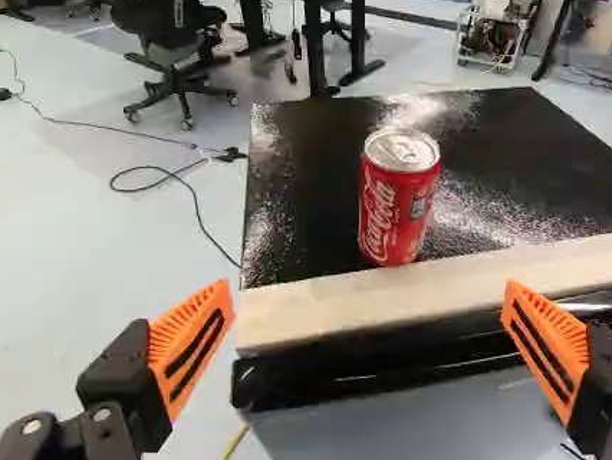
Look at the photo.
Question: Distance from point 592,71 to point 73,296 in metres? Roughly is fine.
Answer: ~3.8m

Question: Estimate how far from the lens point 73,296 is. Give it in metres. Roughly is fine.
Answer: ~1.3m

Question: the depth at point 418,167 in metres? Roughly is fine.
Answer: ~0.2m

